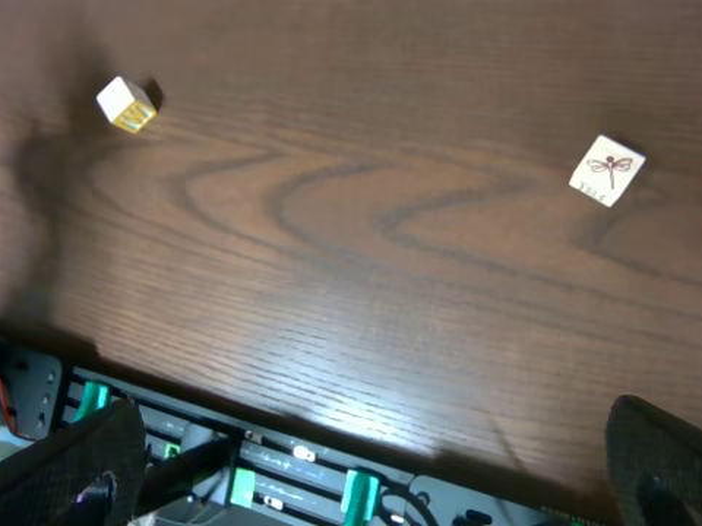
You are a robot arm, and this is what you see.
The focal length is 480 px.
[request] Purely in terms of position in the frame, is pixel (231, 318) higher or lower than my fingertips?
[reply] higher
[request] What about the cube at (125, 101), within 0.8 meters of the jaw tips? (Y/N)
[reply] Y
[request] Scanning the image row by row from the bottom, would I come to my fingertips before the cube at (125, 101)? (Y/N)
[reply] Y
